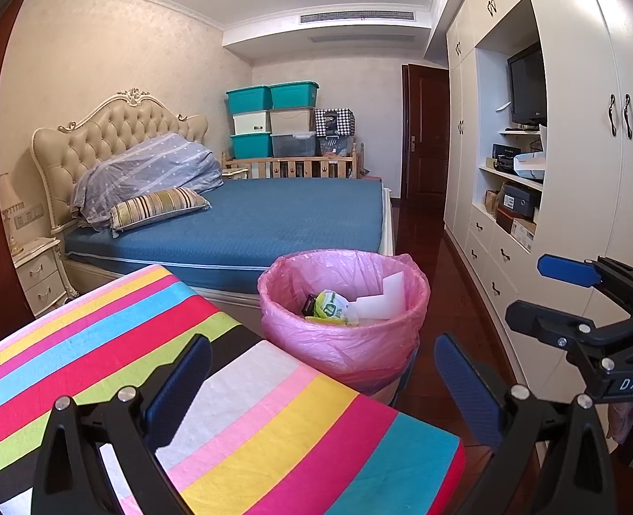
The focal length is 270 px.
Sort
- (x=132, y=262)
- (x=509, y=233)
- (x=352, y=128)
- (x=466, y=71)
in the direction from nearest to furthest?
(x=132, y=262) < (x=509, y=233) < (x=466, y=71) < (x=352, y=128)

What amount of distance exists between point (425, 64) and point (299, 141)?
89.22 inches

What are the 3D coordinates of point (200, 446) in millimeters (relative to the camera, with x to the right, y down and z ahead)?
(-101, 160, 175)

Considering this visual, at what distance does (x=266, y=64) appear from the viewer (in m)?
3.550

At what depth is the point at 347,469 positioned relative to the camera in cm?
16.3

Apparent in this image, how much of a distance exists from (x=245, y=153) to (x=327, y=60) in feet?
6.347

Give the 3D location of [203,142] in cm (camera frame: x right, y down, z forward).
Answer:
(-135.1, -136.1, 282.4)

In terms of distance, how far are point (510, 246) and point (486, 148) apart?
919mm

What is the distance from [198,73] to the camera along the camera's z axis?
2.486m

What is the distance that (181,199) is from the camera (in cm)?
130.4

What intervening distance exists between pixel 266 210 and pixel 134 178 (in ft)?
3.285

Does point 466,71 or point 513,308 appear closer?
point 513,308

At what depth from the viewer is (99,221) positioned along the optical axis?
1196 millimetres

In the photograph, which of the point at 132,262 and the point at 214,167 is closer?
the point at 132,262

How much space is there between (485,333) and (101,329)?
1675 mm

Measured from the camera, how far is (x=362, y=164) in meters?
3.891

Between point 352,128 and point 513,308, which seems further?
point 352,128

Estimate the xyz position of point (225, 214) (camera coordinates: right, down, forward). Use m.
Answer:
(-0.451, -0.214, 1.286)

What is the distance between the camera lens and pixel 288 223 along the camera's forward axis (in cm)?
111.6

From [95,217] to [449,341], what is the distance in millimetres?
1782

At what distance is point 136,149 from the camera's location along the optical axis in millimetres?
1531

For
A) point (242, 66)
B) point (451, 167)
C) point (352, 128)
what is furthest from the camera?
point (242, 66)

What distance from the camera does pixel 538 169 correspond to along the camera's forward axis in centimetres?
99.0
